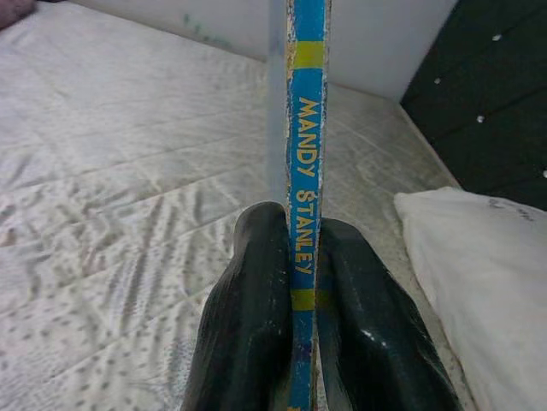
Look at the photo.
Depth to the spot at <129, 35>, please. I need it in millimeters. Format: JSON

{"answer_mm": 1024}

Would you say the spot at <119, 53> or the spot at <367, 289> is farther from the camera? Format: JSON

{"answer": "spot at <119, 53>"}

So is the spot at <445, 28> further from the camera than 3000 mm, would you say? Format: JSON

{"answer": false}

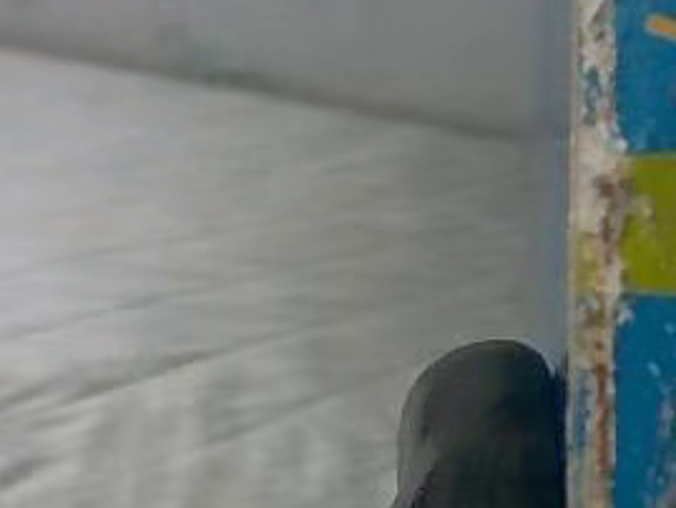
Depth to the spot at <101, 386>, please. I need it in millimeters. Format: JSON

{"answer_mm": 801}

Would you say the spot at <41, 453> or the spot at <345, 370> is farther from the camera? Format: JSON

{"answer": "spot at <345, 370>"}

So is the spot at <624, 41> further from the camera than 100 mm, would you say? Format: JSON

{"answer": false}

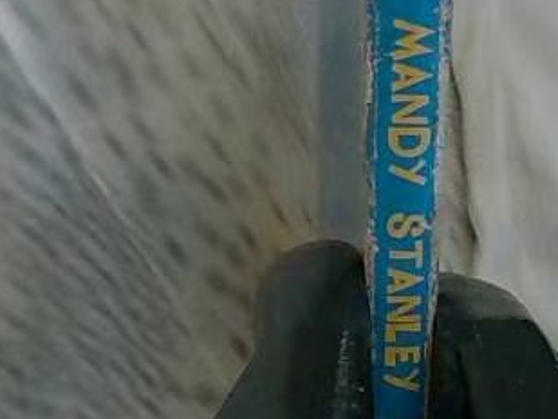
Depth to the spot at <197, 136>, please. I need it in millimeters. Format: JSON

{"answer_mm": 260}

Would you say the spot at <555, 183> or the spot at <199, 358> is farther from the camera? Format: JSON

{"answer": "spot at <555, 183>"}

So is the spot at <111, 279> further from the camera than 90 mm, would you say? Format: JSON

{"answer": true}

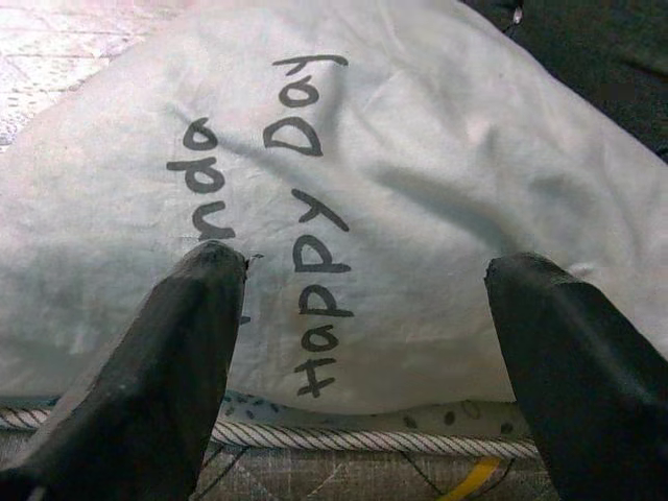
Depth to the spot at <96, 138>, please. I need it in millimeters. Format: JSON

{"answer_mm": 176}

Would you say the spot at <546, 458> or the spot at <436, 309> is farther from the camera? Format: JSON

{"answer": "spot at <436, 309>"}

So is the spot at <141, 337> further from the camera than 140 mm, would you say? Format: JSON

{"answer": false}

